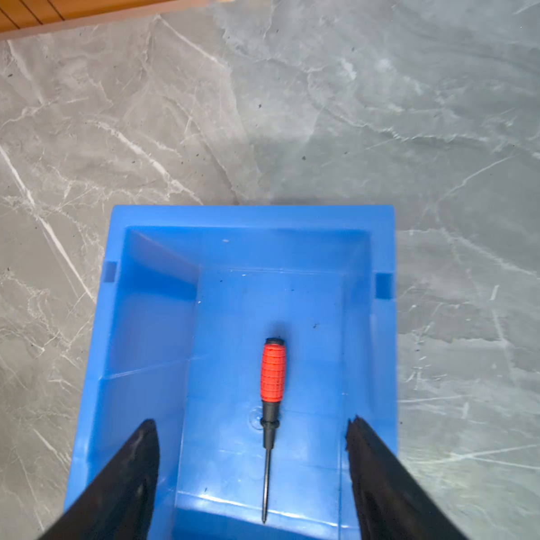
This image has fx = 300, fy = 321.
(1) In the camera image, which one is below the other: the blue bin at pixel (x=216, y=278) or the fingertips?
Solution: In the camera image, the fingertips are below the blue bin at pixel (x=216, y=278).
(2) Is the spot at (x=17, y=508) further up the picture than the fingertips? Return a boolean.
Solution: False.
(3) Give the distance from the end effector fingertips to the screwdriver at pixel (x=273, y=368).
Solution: Around 5.2 inches to the screwdriver at pixel (x=273, y=368).
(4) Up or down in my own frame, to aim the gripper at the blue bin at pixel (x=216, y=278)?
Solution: Shift down.
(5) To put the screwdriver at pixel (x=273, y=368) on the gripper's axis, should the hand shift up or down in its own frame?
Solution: It's down.
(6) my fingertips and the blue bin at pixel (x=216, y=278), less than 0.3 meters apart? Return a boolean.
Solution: true
